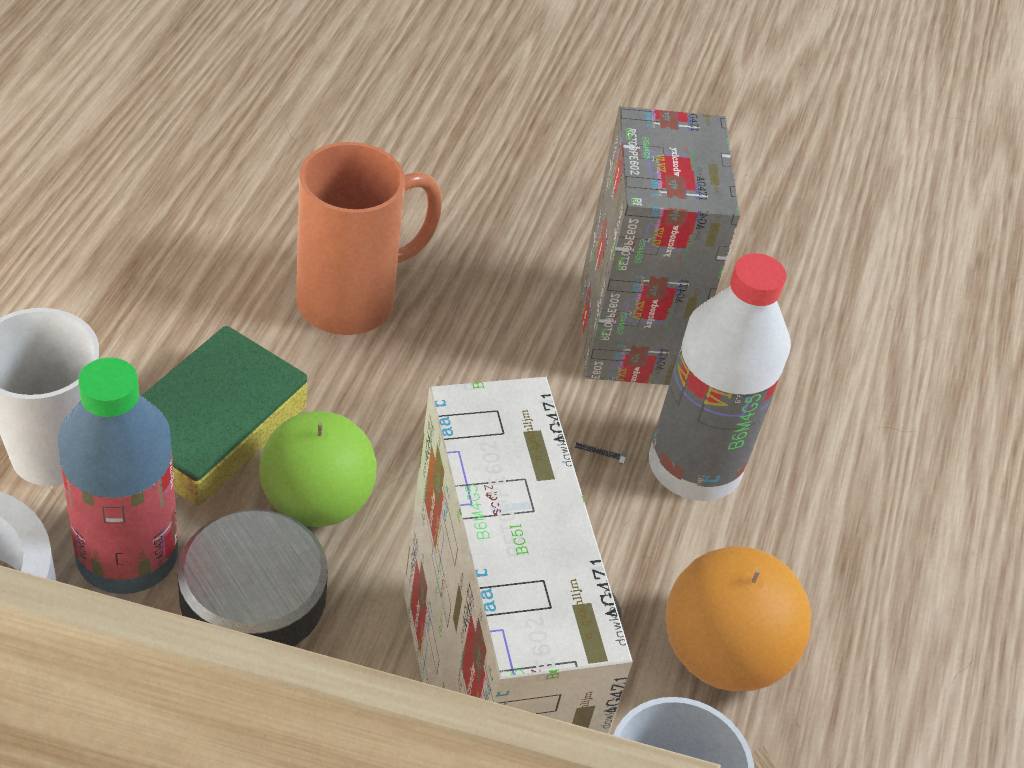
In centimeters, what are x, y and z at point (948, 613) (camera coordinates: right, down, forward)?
(27.2, 14.3, 97.2)

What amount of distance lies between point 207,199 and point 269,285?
9.7 cm

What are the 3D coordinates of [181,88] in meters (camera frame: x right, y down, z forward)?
(-0.257, -0.230, 1.212)

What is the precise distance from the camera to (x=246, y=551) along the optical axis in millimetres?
897

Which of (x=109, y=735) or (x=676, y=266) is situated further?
(x=676, y=266)

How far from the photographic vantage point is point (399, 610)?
3.035ft

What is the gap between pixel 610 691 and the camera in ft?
2.351

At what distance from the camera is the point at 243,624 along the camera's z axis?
86.6cm

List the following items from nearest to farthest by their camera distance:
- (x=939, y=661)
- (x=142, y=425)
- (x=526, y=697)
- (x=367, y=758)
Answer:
(x=367, y=758), (x=526, y=697), (x=142, y=425), (x=939, y=661)

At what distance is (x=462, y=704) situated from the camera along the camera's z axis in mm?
475

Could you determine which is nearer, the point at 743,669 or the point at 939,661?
the point at 743,669

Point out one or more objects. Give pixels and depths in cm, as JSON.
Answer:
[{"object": "mug", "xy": [354, 240], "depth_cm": 99.8}, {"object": "bottle", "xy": [722, 383], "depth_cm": 92.3}]

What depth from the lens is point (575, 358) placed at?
1.076m

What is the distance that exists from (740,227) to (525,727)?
766 millimetres

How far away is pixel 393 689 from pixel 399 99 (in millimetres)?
826

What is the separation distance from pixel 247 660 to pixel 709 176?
576mm

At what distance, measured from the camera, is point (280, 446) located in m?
0.921

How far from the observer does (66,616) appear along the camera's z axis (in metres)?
0.479
